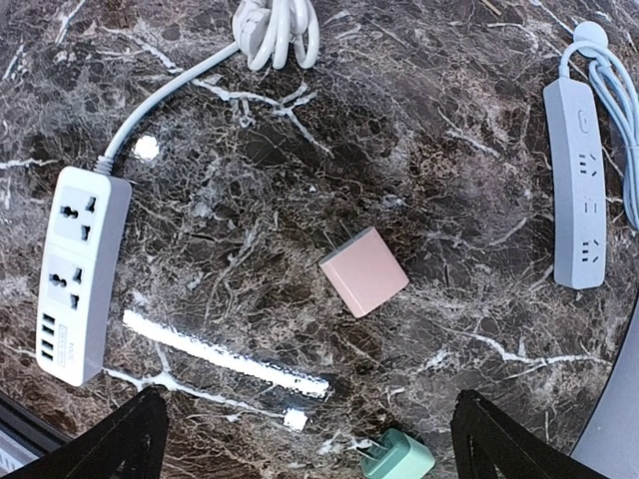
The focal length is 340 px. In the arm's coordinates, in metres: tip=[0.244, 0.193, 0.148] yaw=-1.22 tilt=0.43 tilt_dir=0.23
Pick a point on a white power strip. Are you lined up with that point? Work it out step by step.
White power strip: pixel (90, 209)
Where the gripper would land: (300, 311)
Offset right in the image ≈ -0.143 m
Offset up in the image ≈ 0.072 m
Image right, in the arm's axes = (cos(yaw), sin(yaw)) = (cos(-1.22), sin(-1.22)) = (0.344, -0.939)
Image up, in the arm's axes = (-sin(yaw), cos(yaw)) = (0.939, 0.344)
Move = offset right × image right + offset up × image up = -0.143 × (0.344, -0.939) + 0.072 × (0.939, 0.344) = (0.018, 0.159) m
New position = tip + move = (0.244, 0.193) + (0.018, 0.159) = (0.262, 0.352) m
Length of the move = √(0.018² + 0.159²) = 0.160 m
Lined up (within 0.02 m)? 0.160 ≥ 0.02, so no
